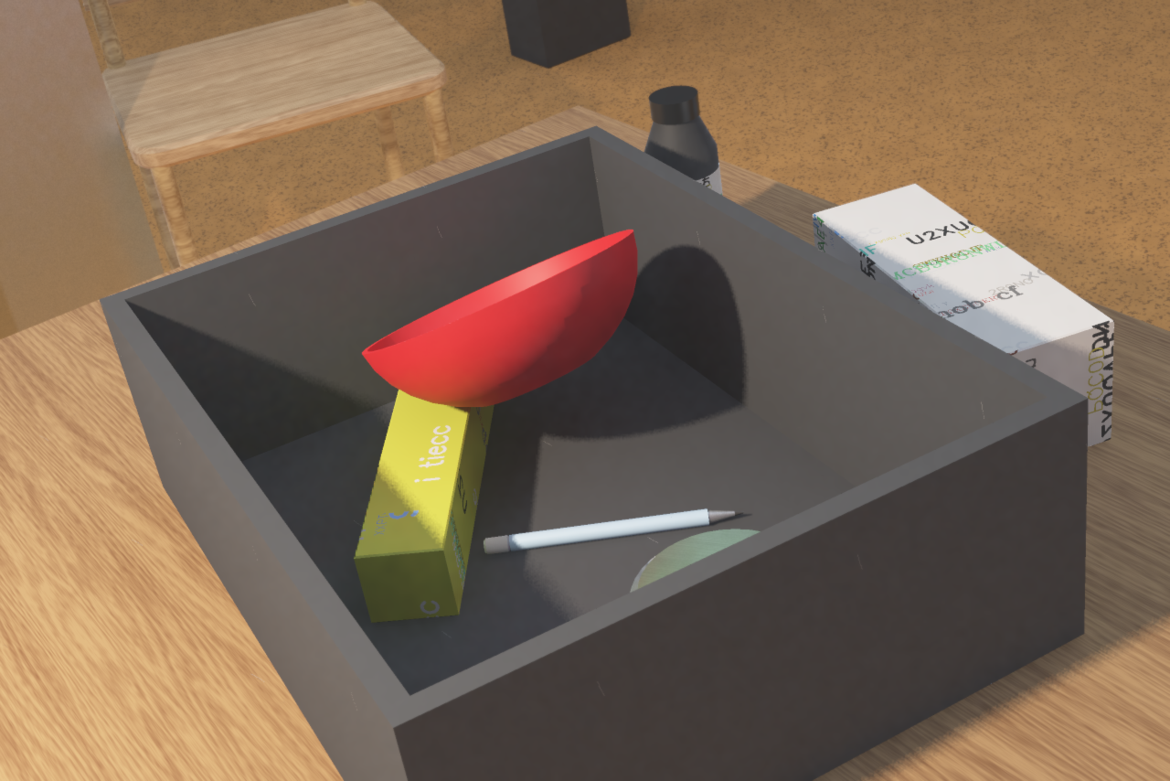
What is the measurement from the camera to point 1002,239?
253.8 cm

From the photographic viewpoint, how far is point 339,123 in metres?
3.398

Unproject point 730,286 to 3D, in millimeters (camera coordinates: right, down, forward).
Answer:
(76, -54, 847)

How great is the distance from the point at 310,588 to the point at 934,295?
37.8cm

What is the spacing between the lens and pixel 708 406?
2.918 ft

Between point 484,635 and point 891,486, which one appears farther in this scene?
point 484,635

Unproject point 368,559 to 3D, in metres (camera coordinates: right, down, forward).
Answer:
(-0.100, 0.078, 0.749)

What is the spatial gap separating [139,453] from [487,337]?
0.951ft

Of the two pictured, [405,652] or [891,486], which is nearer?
[891,486]

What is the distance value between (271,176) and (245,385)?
7.839 ft

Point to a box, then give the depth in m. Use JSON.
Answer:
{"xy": [422, 510], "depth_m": 0.773}

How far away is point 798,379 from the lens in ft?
2.685

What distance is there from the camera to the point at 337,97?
7.149ft

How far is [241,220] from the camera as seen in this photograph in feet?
9.965

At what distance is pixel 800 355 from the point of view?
80.7cm

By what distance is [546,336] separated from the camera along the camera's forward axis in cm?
76.9

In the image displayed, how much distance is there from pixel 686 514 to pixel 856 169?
2.132 metres
